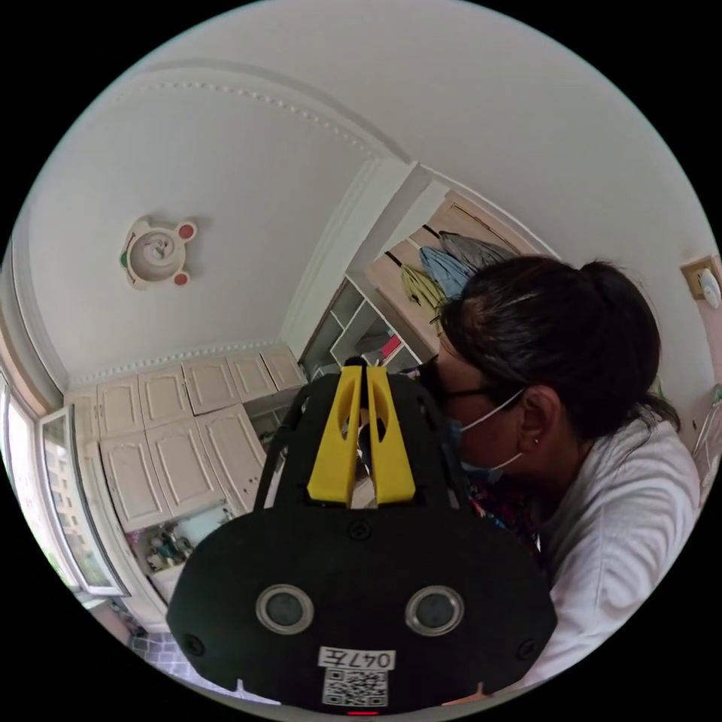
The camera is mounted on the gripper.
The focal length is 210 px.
Q1. What's the distance to the point at (x=346, y=258) from the camera position?
A1. The camera sees the point at (x=346, y=258) at a depth of 8.8 feet.

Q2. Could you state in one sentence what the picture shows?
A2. The picture shows a fisheye view of a room with pale cabinets, in which a masked person leans beside a black gripper with yellow fingers.

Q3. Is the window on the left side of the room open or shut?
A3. It is open.

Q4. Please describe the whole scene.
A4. A black gripper with yellow fingers occupies the lower centre of a circular fisheye view of a room. To its right is a person with dark tied-back hair, wearing glasses, a face mask and a white top. Behind them are pale cabinets, open shelves, hanging garments and a ceiling light shaped like an animal's head, with a window on the left.

